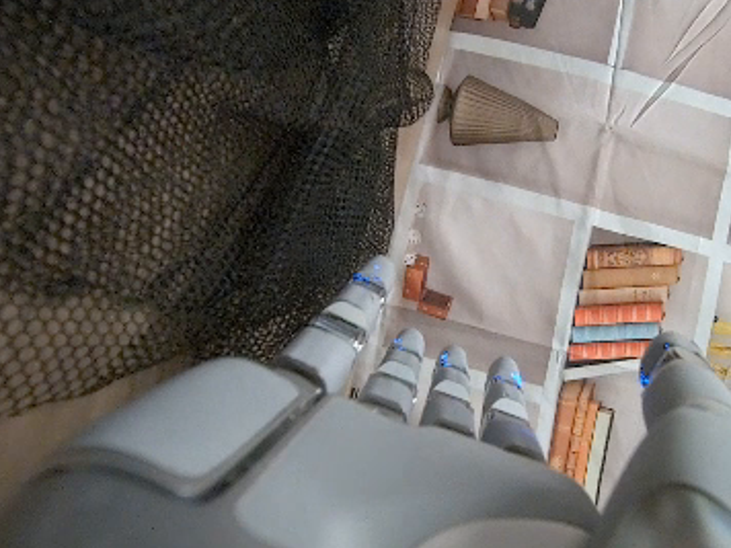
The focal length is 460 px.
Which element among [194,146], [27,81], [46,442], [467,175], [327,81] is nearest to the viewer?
[27,81]

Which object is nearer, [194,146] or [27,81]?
[27,81]

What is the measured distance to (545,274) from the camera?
1.569ft

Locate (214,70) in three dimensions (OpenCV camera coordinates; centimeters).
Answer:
(-4.6, -6.1, 17.4)

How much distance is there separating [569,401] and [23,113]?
1.551 feet

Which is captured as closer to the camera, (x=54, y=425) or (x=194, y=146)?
(x=54, y=425)

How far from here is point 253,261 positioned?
0.21m

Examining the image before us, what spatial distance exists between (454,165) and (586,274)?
0.18 meters

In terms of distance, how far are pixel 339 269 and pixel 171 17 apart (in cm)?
12.8

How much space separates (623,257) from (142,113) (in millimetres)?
463

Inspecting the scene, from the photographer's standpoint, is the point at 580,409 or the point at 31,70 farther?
the point at 580,409

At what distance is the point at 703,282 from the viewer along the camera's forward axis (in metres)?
0.44

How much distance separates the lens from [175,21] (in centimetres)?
15.7

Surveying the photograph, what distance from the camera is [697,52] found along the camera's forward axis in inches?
18.41

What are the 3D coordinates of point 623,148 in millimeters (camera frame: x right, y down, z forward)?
(288, -132, 474)

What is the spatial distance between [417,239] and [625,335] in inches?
9.93

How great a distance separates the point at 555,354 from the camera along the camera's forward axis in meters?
0.47

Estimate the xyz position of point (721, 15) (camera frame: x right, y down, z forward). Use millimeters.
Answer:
(402, -275, 466)

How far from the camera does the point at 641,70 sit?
479mm

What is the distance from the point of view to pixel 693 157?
1.496ft

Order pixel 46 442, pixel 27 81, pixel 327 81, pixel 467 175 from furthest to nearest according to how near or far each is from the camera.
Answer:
pixel 467 175, pixel 327 81, pixel 46 442, pixel 27 81

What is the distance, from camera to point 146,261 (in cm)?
17.0

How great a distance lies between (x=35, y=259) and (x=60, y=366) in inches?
1.15
